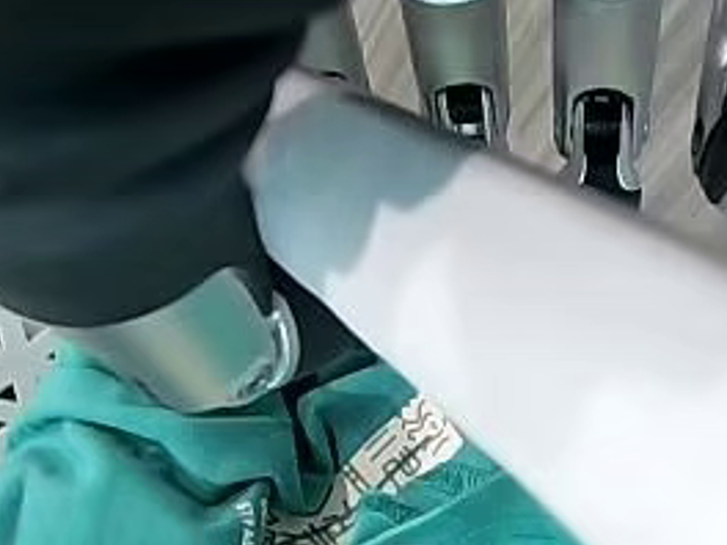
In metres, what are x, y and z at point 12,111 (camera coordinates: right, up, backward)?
(-0.024, 0.011, -0.068)

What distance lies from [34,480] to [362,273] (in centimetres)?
10.7

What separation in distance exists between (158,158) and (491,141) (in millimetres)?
61

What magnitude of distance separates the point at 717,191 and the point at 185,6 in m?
0.07

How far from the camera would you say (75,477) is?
16.5cm

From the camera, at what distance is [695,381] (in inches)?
2.46

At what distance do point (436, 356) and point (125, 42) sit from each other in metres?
0.04

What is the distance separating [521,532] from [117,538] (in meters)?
0.07

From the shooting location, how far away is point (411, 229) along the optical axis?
0.08 m

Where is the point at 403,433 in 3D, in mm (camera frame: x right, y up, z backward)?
(7, -30, -163)

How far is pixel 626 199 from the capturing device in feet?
0.41

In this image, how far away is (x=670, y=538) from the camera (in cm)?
6.2

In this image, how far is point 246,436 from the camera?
0.537ft

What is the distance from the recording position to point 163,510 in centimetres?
15.8

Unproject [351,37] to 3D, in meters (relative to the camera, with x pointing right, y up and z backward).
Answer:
(-0.001, 0.027, -0.107)

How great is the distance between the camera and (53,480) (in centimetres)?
16.7

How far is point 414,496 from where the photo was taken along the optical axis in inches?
5.91

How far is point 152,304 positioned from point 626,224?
52 millimetres
